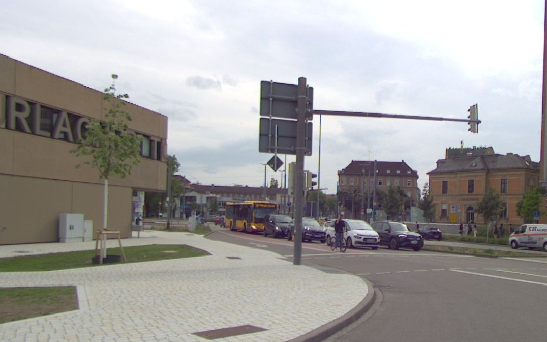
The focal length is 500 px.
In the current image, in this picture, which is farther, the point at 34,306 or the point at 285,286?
the point at 285,286

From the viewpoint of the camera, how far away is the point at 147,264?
15.4 m

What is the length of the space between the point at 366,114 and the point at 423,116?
2.65 metres

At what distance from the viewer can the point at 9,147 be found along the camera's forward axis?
2240 cm

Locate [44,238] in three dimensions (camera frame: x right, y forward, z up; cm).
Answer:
(-1026, 2400, -300)

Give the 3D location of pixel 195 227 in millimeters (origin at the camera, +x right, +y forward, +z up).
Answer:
(-7093, 47792, -5089)

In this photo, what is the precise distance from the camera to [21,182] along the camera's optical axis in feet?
75.2

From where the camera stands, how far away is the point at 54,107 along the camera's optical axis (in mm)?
24914

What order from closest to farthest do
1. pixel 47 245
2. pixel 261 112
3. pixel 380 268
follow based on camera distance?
pixel 380 268
pixel 261 112
pixel 47 245

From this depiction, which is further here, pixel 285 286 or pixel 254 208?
pixel 254 208

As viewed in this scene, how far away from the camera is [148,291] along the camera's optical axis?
33.5 feet

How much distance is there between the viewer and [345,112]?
59.3 ft

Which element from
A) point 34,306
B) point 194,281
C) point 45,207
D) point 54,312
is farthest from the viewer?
point 45,207

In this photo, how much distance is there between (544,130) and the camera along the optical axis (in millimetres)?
68552

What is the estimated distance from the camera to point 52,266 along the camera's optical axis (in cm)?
1559

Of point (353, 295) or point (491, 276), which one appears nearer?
point (353, 295)

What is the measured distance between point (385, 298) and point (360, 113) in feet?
32.3

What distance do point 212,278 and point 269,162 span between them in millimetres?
6171

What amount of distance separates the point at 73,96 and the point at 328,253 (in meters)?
14.4

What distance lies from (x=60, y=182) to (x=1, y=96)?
4.57 m

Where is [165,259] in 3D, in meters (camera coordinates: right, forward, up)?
(-3.49, 16.88, -2.82)

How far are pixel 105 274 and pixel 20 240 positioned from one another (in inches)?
463

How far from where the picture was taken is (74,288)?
10.9 meters
